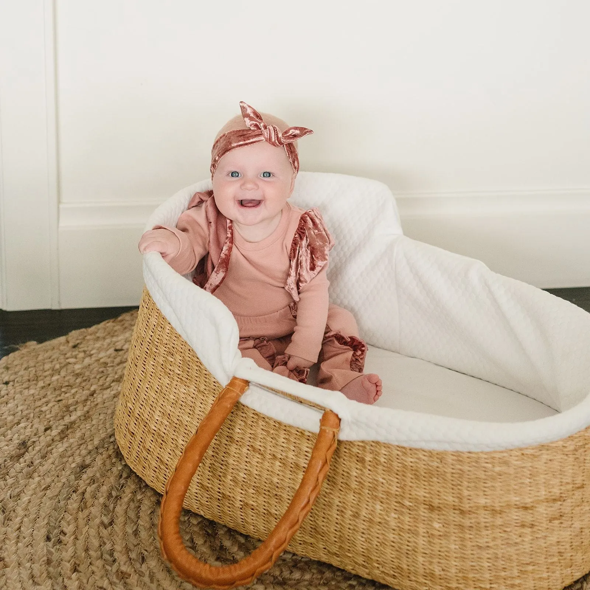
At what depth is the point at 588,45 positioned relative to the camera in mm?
1654

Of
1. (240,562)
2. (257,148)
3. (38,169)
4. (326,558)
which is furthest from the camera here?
(38,169)

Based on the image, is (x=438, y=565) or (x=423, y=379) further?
(x=423, y=379)

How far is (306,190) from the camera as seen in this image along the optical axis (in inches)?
55.1

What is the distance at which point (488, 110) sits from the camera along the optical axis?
167 cm

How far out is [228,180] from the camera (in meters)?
1.20

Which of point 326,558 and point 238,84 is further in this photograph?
point 238,84

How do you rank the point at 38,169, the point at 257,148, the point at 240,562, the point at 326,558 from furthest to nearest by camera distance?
the point at 38,169 → the point at 257,148 → the point at 326,558 → the point at 240,562

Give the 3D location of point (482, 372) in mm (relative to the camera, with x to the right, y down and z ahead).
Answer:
(336, 140, 1268)

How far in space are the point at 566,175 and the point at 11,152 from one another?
1.32 m

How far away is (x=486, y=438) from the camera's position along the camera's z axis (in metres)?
0.80

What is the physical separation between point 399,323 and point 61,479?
2.18ft

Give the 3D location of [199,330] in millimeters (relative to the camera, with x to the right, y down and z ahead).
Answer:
(-129, 48, 956)

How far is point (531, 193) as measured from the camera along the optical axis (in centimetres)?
178

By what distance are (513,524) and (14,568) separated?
660 mm

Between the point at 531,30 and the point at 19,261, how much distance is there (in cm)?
128

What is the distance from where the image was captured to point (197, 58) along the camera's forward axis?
1.49m

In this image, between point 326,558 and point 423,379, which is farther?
point 423,379

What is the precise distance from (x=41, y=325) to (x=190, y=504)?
0.70m

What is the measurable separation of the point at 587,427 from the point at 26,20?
125 centimetres

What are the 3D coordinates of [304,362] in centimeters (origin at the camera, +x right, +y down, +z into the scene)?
(2, 12, 122)

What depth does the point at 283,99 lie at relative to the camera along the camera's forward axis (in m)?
1.55

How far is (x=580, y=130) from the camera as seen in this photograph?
5.72ft
